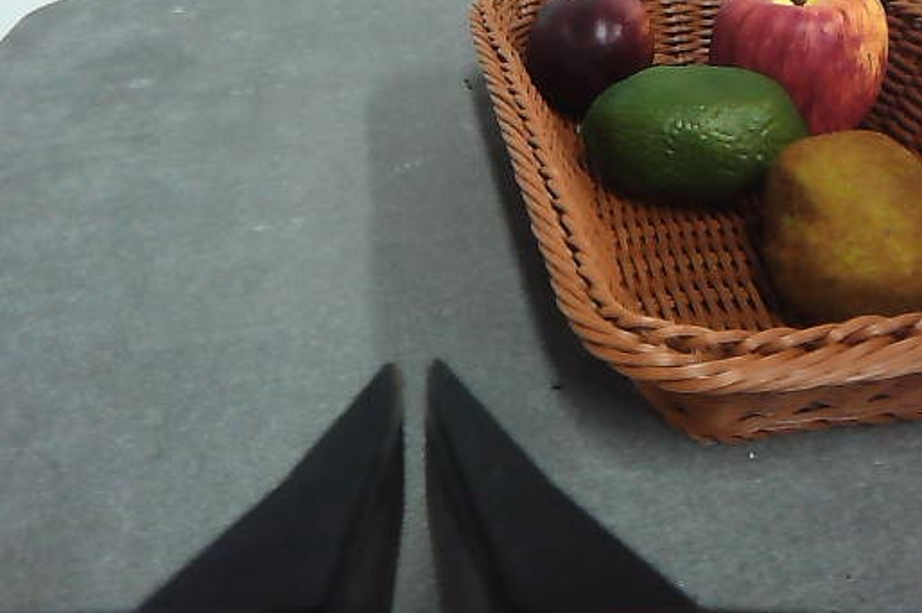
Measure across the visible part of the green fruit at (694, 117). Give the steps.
True size ≈ 5.6 cm
Endpoints: (694, 65), (694, 205)
Size in pixels = 205 - 65 = 140 px
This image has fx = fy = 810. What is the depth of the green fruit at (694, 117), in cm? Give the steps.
Depth = focal length × true size / size in pixels = 810 × 5.6 / 140 = 32.4 cm
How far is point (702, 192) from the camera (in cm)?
32.1
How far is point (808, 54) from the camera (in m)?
0.327
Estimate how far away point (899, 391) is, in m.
0.236
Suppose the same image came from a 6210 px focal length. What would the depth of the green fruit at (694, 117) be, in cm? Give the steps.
Depth = focal length × true size / size in pixels = 6210 × 5.6 / 140 = 248.4 cm
